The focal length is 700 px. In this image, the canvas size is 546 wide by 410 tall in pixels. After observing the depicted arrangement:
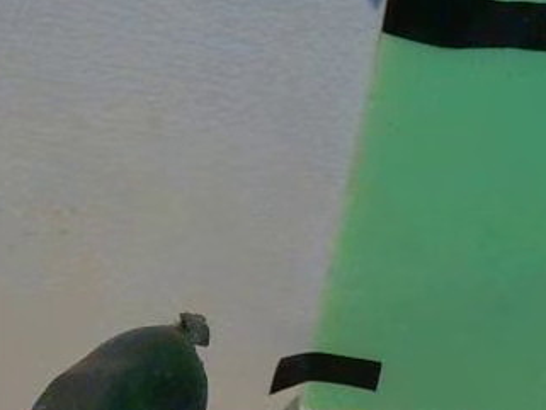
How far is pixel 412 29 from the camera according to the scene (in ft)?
0.721

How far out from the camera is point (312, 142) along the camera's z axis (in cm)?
24.7

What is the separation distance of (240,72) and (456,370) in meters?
0.151

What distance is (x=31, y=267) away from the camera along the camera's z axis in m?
0.295

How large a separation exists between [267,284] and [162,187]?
0.184 ft

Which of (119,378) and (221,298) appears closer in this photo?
(119,378)

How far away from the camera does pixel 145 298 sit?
294 mm

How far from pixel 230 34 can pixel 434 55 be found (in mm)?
66

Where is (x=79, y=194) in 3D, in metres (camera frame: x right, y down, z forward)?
(-0.072, -0.003, 0.274)

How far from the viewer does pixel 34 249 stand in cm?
28.9

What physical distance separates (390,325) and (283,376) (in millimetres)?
53

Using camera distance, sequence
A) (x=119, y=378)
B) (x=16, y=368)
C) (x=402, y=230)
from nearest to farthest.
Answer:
(x=119, y=378) → (x=402, y=230) → (x=16, y=368)

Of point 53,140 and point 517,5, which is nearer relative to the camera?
point 517,5

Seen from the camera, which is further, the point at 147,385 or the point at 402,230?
the point at 402,230

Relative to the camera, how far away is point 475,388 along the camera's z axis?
0.288 m

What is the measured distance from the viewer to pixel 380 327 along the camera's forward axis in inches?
10.95

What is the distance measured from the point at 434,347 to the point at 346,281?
4.9 cm

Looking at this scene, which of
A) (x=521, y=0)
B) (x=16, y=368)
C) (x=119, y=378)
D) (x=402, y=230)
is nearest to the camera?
(x=119, y=378)

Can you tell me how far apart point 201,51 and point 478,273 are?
128mm

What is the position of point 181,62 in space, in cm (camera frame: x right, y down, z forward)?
(-3.0, -4.7, 24.2)

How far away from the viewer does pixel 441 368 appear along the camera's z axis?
0.285 metres

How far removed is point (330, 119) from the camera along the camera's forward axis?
0.793 ft

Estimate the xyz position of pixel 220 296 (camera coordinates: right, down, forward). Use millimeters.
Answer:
(-21, 38, 287)
